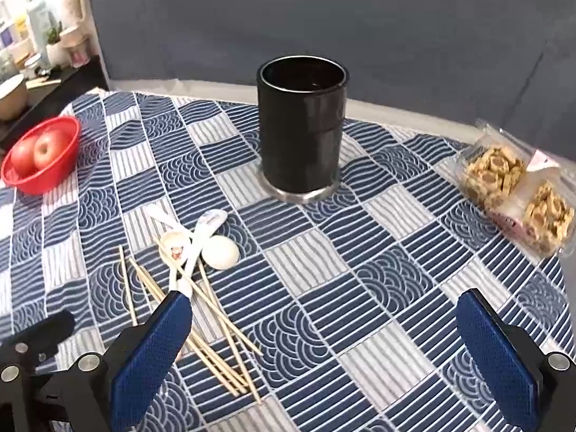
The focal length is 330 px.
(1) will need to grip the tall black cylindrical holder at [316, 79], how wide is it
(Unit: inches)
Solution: ~3.8 inches
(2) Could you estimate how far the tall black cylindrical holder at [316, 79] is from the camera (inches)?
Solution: ~15.7 inches
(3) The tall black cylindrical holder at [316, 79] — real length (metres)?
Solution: ~0.192 metres
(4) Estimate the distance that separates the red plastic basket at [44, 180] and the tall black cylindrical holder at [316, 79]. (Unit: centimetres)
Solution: ~45.1 centimetres
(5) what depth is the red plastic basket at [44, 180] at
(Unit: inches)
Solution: ~15.1 inches
